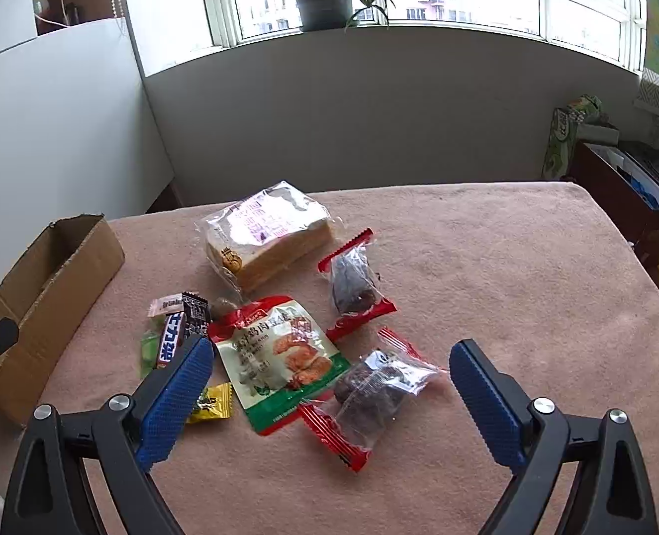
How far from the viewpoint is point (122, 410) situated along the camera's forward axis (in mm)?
62

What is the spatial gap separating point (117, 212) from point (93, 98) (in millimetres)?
274

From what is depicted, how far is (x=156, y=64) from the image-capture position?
0.624m

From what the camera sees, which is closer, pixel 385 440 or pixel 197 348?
pixel 197 348

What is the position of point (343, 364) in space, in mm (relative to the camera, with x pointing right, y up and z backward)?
(9, -65, -200)

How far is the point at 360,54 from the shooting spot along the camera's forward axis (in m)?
0.573

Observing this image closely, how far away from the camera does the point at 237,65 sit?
593mm

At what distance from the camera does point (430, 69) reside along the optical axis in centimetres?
58.4

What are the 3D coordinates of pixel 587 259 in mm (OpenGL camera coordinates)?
(255, 5, -225)

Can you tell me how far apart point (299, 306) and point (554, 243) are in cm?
25.5

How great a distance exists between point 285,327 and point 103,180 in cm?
60.1

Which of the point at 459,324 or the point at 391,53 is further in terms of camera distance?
the point at 391,53

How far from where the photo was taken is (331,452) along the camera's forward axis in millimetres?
157

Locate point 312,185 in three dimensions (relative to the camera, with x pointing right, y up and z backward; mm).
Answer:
(-48, 225, -820)

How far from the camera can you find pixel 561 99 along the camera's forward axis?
1.874 feet

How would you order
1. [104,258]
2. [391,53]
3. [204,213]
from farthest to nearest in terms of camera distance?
[391,53], [204,213], [104,258]

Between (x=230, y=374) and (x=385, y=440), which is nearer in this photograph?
(x=385, y=440)

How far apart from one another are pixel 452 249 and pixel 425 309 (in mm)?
74

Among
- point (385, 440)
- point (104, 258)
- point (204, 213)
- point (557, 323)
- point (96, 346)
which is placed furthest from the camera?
point (204, 213)

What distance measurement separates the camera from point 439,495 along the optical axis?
127 millimetres

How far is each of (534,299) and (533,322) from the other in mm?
24

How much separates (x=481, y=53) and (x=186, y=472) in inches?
34.61

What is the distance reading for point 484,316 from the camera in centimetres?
20.9
